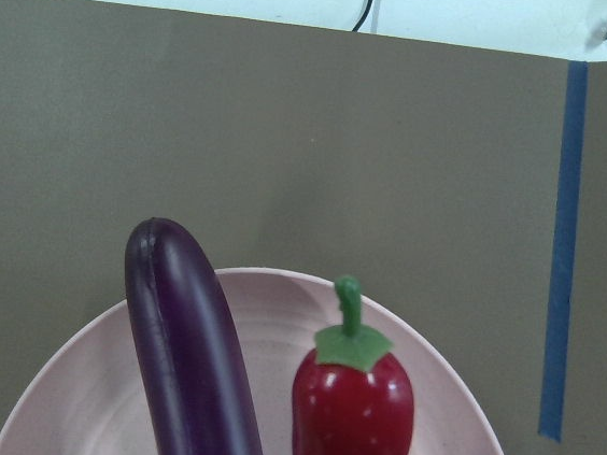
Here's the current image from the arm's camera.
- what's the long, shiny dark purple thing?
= a toy eggplant
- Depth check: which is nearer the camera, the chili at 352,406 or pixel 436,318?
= chili at 352,406
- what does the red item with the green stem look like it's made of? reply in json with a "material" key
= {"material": "plastic"}
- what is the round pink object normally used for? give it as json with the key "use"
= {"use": "serving or holding food"}
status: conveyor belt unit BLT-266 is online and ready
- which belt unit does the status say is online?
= the belt unit that's online is BLT-266.
